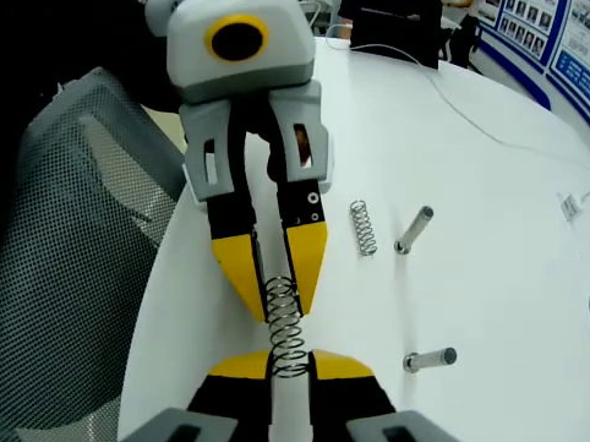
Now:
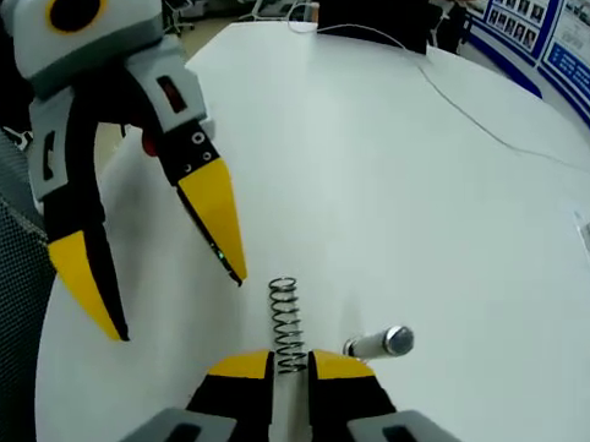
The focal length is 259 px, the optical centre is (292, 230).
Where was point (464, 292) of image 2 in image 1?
[462, 223]
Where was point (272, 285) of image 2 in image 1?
[350, 209]
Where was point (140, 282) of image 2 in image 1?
[260, 208]
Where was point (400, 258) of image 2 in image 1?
[421, 200]
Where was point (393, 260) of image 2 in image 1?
[417, 201]
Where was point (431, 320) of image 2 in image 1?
[442, 235]
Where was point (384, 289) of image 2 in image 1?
[413, 215]
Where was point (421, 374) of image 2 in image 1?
[440, 264]
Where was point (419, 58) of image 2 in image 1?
[431, 72]
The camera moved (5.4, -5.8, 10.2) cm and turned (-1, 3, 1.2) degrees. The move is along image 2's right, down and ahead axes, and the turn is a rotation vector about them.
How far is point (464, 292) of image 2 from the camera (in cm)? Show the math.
In image 1: (462, 223)
Lens distortion: too large to triangulate
Depth ~ 14.5 cm
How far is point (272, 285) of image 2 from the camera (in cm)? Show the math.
In image 1: (350, 209)
Lens distortion: small
With the camera's turn undone = (350, 209) rotated by (1, -3, -1.2) degrees = (335, 204)
Parallax in y = 204 - 285 = -81 px
Pixels from centre = 204 - 230 = -26 px
Depth = (focal length * move down - pixels from centre * move ahead) / parallax = (259 * (-5.8) - (-26) * 10.2) / (-81) = (-1502.2 - (-265.2)) / (-81) = -1237 / (-81) = 15.3 cm
